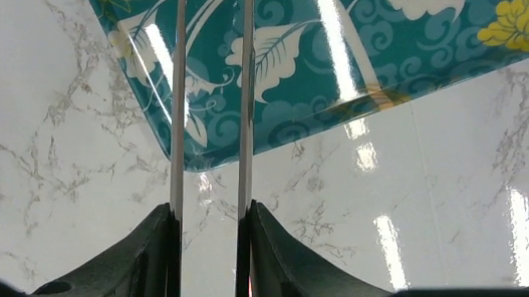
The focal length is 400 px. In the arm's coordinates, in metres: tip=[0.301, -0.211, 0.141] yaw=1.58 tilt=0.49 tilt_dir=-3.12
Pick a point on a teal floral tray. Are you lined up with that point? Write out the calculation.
Teal floral tray: pixel (380, 12)
Going straight down, the gripper lands at: (212, 115)
Gap right in the picture ~ 0.105 m
Gap up in the picture ~ 0.066 m
Picture right, in the arm's axes = (cos(yaw), sin(yaw)) = (cos(1.58), sin(1.58)) = (-0.009, 1.000)
Picture up, in the arm's axes = (-sin(yaw), cos(yaw)) = (-1.000, -0.009)
Move = gap right * picture right + gap up * picture up = 0.105 * (-0.009, 1.000) + 0.066 * (-1.000, -0.009) = (-0.067, 0.104) m
Target = tip + move = (0.301, -0.211) + (-0.067, 0.104) = (0.234, -0.107) m
Distance to move = sqrt((-0.067)**2 + 0.104**2) = 0.124 m
Lined up (within 0.02 m)? 0.124 >= 0.02, so no
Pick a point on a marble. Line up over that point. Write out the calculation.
Marble: pixel (25, 161)
Going straight down, the gripper lands at: (212, 115)
Gap right in the picture ~ -0.136 m
Gap up in the picture ~ -0.035 m
Picture right, in the arm's axes = (cos(yaw), sin(yaw)) = (cos(1.58), sin(1.58)) = (-0.009, 1.000)
Picture up, in the arm's axes = (-sin(yaw), cos(yaw)) = (-1.000, -0.009)
Move = gap right * picture right + gap up * picture up = -0.136 * (-0.009, 1.000) + (-0.035) * (-1.000, -0.009) = (0.036, -0.136) m
Target = tip + move = (0.301, -0.211) + (0.036, -0.136) = (0.337, -0.347) m
Distance to move = sqrt(0.036**2 + (-0.136)**2) = 0.141 m
Already lined up (within 0.02 m)? 0.141 >= 0.02, so no
